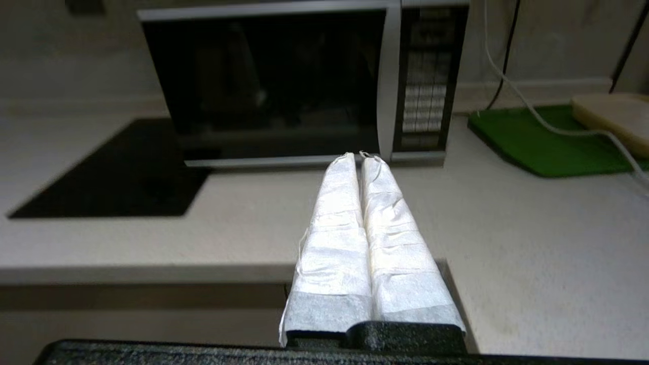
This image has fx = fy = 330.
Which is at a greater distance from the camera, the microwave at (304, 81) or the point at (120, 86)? The point at (120, 86)
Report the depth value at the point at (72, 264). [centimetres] Around 45.4 centimetres
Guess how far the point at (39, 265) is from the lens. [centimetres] Around 45.6 centimetres
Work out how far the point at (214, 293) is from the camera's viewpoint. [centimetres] Around 51.0 centimetres
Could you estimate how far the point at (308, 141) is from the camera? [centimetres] Around 58.5 centimetres
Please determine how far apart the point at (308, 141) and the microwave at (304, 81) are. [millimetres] Around 109 millimetres
